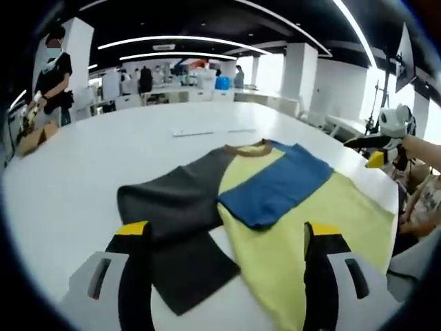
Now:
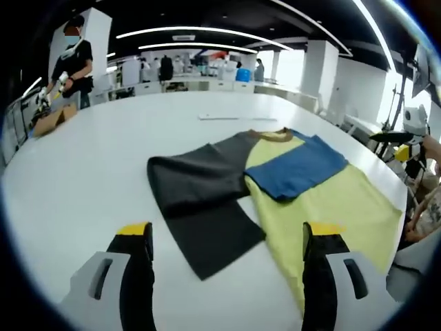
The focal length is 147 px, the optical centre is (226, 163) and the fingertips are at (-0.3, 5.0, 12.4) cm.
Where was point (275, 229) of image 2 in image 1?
[252, 262]
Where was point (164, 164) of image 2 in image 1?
[134, 194]
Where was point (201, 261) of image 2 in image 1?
[176, 297]
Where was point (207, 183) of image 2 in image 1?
[177, 213]
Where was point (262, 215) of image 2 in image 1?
[237, 248]
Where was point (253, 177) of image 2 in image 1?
[226, 204]
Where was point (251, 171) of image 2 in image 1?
[224, 197]
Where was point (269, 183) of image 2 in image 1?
[244, 208]
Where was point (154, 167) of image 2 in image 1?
[124, 197]
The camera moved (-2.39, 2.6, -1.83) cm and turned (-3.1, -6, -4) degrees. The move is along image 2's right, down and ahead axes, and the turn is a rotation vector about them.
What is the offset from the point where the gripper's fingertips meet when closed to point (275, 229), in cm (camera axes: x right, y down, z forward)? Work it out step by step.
Same point in image 1: (252, 262)
Lens distortion: too large to triangulate
Estimated depth ≈ 16.1 cm
Right of the camera ≈ 6.1 cm
Down from the camera ≈ 8.3 cm
From the fingertips = (right, down, depth) - fingertips = (6.1, 8.3, 16.1) - (-0.3, 5.0, 12.4) = (6.4, 3.3, 3.7) cm
Is that point where the fingertips would close? no
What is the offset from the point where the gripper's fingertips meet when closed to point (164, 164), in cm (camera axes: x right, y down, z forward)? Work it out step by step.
Same point in image 1: (134, 194)
Lens distortion: too large to triangulate
Estimated depth ≈ 22.6 cm
Right of the camera ≈ -10.2 cm
Down from the camera ≈ 0.2 cm
From the fingertips = (right, down, depth) - fingertips = (-10.2, 0.2, 22.6) - (-0.3, 5.0, 12.4) = (-9.9, -4.8, 10.2) cm
Is that point where the fingertips would close? no
